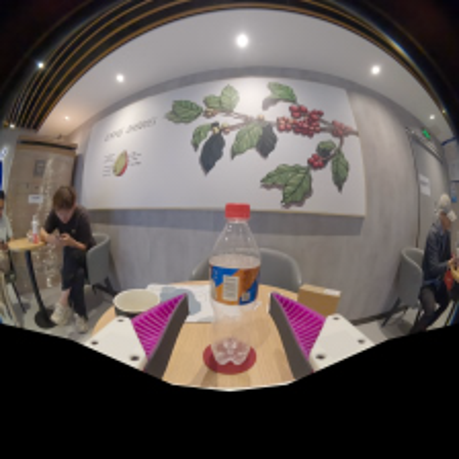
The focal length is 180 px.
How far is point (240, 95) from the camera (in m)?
1.19
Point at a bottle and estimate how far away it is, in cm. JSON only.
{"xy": [234, 259], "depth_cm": 19.3}
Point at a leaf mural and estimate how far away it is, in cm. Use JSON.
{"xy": [248, 136], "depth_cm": 122.1}
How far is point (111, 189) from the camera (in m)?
1.53
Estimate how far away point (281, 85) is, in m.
1.11
